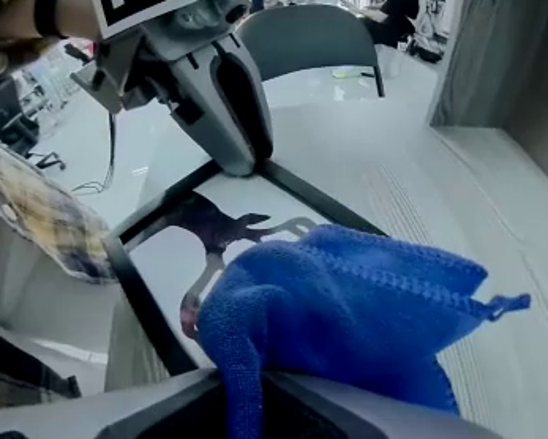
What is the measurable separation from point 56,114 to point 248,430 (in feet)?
14.852

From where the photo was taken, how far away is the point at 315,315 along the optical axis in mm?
94

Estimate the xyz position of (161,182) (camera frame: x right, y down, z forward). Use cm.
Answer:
(-11.4, -4.0, 22.7)

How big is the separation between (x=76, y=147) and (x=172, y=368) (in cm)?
287.6

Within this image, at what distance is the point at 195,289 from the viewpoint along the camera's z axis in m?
0.143

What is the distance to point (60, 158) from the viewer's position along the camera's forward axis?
6.268ft

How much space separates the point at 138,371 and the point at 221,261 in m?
0.090

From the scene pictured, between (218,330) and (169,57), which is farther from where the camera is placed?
(169,57)

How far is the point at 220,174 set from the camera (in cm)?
21.0

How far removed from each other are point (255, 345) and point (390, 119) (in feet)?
0.939

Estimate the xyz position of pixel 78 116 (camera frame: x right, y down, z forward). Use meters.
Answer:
(-2.574, -1.473, 2.488)

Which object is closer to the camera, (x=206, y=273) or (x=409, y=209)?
(x=206, y=273)

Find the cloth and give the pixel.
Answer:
[352, 297]

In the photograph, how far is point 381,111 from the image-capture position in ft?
0.910

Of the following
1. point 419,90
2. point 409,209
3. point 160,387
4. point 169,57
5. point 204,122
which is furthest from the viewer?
point 419,90

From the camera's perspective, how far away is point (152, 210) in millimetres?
182

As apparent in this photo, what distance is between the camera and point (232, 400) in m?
0.080

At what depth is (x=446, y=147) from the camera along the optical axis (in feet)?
0.751
